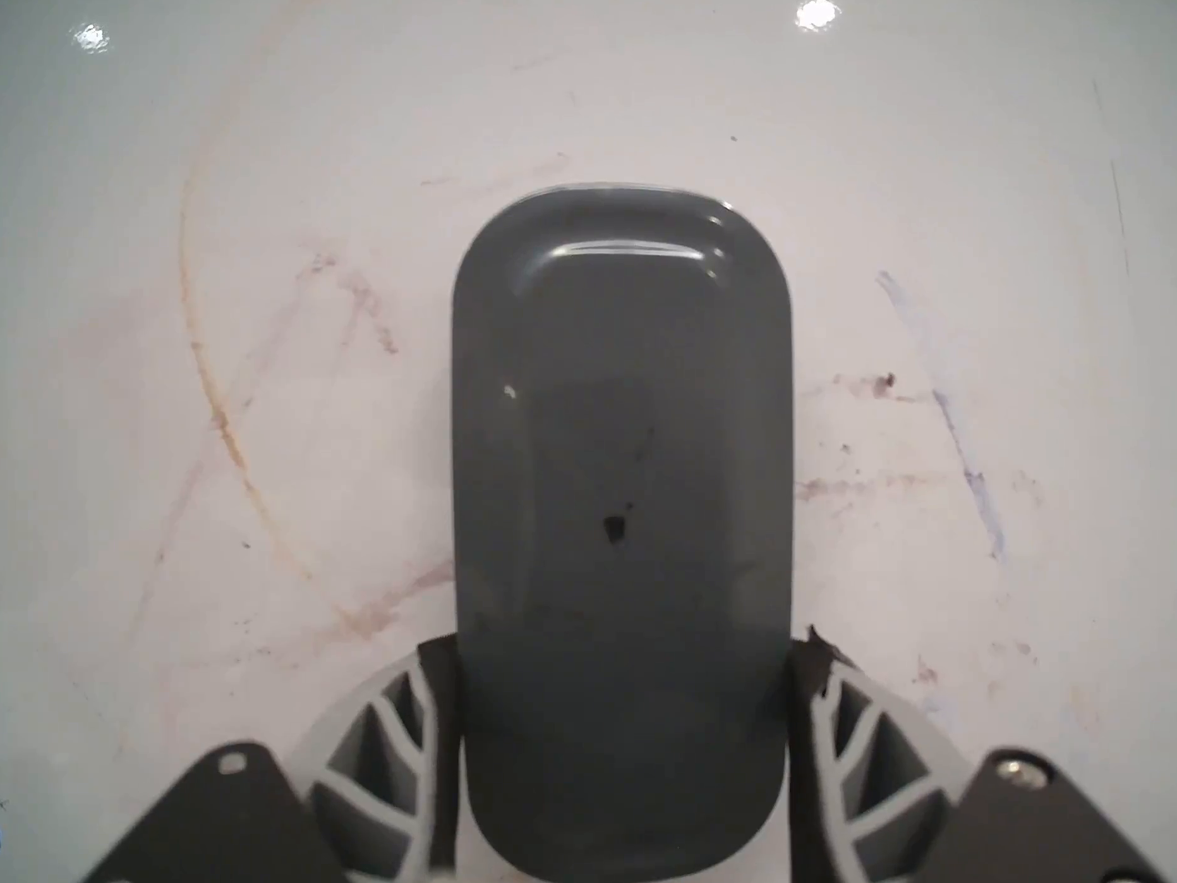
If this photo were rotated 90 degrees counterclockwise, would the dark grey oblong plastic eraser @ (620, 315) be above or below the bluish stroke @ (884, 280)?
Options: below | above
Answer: below
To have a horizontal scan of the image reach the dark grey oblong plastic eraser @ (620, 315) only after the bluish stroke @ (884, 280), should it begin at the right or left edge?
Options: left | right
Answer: right
